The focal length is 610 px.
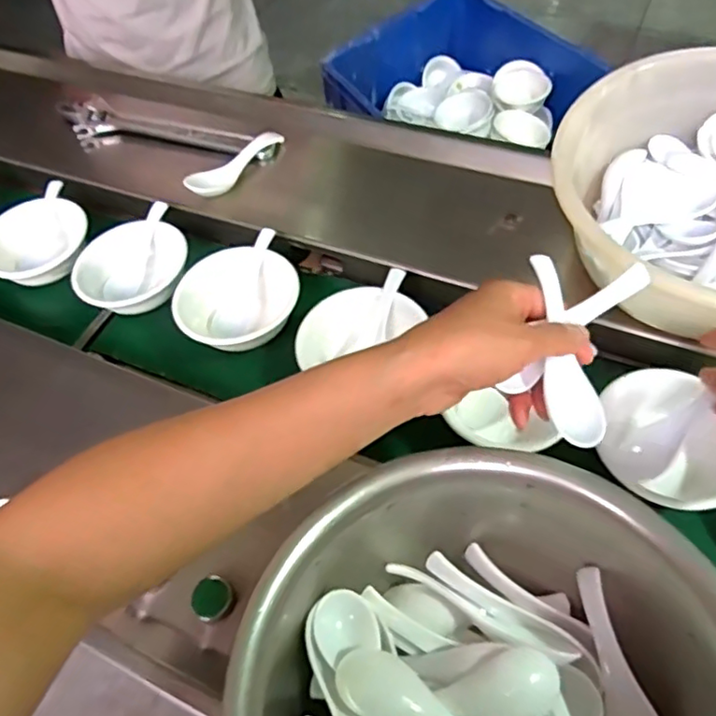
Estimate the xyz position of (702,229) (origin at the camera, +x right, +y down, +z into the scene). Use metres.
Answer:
(0.288, -0.107, 0.510)

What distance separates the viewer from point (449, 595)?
1.240 feet

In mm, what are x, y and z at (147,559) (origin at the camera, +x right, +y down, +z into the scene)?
(-97, 93, 281)

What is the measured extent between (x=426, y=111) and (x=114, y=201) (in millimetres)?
753

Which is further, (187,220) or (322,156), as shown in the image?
(322,156)

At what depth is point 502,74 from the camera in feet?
4.00

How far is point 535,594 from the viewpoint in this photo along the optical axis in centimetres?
39.0

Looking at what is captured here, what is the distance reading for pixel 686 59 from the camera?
0.52m

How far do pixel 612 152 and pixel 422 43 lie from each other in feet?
3.06

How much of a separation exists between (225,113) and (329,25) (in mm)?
1707

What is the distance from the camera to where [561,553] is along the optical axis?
1.253 feet

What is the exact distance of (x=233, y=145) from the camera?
0.72 meters

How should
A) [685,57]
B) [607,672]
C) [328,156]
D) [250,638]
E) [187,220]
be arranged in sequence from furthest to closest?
[328,156]
[187,220]
[685,57]
[607,672]
[250,638]

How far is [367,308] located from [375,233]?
0.751ft

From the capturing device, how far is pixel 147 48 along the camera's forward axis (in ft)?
2.71

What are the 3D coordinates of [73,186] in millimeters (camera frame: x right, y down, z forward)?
(-318, -192, 681)

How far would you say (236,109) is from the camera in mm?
754

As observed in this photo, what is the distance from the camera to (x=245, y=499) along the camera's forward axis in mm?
301

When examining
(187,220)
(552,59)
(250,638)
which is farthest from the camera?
(552,59)

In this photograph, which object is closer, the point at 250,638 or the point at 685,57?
the point at 250,638

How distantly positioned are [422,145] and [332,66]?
0.60 metres

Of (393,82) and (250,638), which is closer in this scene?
(250,638)

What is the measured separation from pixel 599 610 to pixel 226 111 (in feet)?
2.22
